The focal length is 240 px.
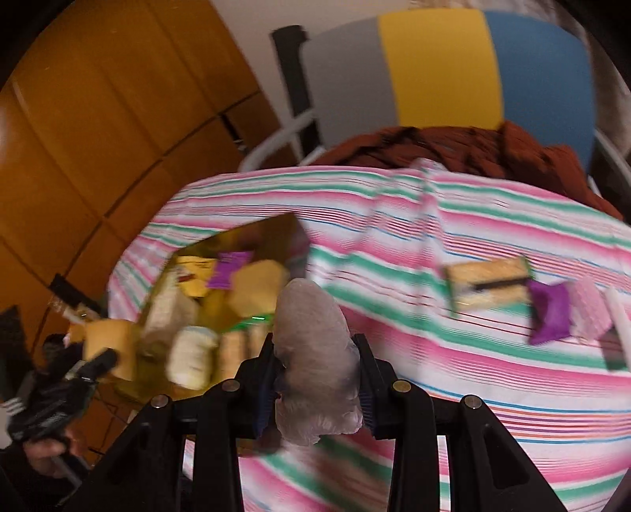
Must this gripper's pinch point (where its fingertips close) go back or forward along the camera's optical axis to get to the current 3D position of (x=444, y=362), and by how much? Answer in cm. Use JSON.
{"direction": "forward", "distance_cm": 5.1}

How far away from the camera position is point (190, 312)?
0.322 metres

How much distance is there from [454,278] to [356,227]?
155 mm

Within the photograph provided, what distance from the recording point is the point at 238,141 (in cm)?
114.7

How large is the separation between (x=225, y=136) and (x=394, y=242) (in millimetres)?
1200

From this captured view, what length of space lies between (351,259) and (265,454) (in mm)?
228

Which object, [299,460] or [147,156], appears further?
[147,156]

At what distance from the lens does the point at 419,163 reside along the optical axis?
36.6cm

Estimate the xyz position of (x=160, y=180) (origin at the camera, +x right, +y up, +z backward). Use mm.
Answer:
(-685, 428, -863)

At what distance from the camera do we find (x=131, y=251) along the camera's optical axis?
70.0 cm

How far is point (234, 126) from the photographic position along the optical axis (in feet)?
3.529

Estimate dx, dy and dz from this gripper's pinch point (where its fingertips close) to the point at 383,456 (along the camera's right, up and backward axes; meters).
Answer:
(0.054, -0.108, -0.020)

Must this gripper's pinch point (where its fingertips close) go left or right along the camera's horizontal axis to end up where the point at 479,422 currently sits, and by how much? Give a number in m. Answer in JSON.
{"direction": "right", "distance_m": 0.049}

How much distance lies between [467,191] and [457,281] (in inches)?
6.68

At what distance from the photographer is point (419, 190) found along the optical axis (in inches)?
12.37

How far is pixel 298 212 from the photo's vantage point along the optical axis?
0.385 meters

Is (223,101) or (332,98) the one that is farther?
(223,101)

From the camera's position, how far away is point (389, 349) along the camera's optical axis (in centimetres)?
20.5

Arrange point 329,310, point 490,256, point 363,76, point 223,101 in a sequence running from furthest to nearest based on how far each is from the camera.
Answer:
point 223,101 → point 363,76 → point 490,256 → point 329,310

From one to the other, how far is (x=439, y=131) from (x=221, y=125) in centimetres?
103.6

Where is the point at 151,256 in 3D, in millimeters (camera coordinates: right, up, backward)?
(-454, 54, -564)

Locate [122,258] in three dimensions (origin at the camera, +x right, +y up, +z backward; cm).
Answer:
(-72.9, 6.8, -71.1)

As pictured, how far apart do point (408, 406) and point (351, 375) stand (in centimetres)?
3.1

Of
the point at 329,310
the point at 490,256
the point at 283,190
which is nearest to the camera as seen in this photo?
the point at 329,310

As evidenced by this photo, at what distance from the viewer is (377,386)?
0.075m

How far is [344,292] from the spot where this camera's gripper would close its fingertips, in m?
0.129

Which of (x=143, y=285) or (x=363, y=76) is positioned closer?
(x=143, y=285)
